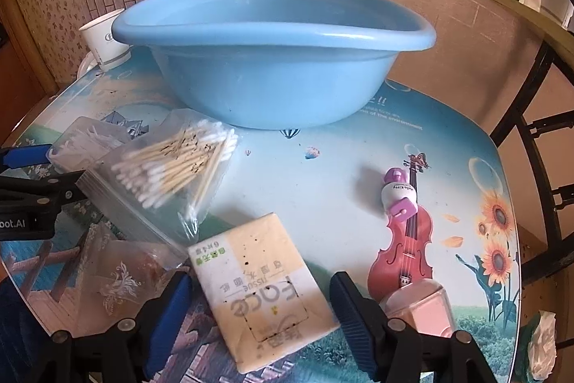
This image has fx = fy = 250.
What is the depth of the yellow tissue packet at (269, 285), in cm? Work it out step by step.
True size ≈ 4.5 cm
Edge pixels: (212, 313), (308, 268)
Size in the image = √((308 - 212)² + (313 - 268)²) = 106 px
Distance = focal length × true size / size in the image = 250 × 4.5 / 106 = 10.6 cm
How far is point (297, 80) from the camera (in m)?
0.121
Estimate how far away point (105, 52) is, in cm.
25.1
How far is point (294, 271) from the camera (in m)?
0.105
